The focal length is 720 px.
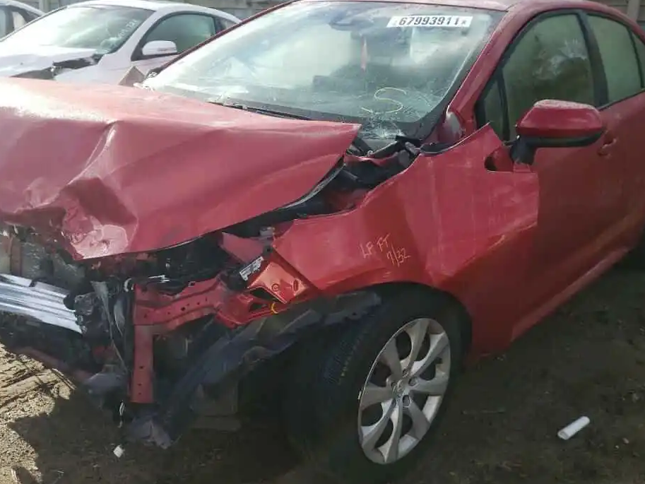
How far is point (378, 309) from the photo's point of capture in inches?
98.1

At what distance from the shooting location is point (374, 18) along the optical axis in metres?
3.47

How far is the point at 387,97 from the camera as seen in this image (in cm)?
303

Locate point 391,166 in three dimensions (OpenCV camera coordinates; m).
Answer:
(0.24, -0.27, 2.55)

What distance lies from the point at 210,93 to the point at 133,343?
1472 mm

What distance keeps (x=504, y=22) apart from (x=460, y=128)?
700mm

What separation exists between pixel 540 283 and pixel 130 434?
6.37 ft

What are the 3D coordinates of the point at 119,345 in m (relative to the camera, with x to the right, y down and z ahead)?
(-0.65, 0.33, 2.29)

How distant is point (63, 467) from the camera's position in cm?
270

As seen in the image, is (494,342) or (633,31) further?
(633,31)

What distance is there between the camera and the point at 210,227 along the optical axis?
84.3 inches

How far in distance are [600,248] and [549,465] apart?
1416mm

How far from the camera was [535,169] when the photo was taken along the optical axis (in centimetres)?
303

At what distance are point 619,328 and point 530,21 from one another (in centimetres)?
191

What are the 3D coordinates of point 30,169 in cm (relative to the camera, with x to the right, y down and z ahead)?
(-94, -23, 228)

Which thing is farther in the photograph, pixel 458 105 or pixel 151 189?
pixel 458 105

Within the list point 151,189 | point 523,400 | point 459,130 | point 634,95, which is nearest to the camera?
point 151,189

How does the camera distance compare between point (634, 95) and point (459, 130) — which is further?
point (634, 95)

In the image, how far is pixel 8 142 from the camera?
240 cm

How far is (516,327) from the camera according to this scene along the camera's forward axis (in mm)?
3200

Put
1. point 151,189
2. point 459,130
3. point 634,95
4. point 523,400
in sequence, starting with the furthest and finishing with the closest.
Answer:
point 634,95, point 523,400, point 459,130, point 151,189

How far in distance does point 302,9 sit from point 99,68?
3.60m

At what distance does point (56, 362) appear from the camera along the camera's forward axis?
8.40 ft
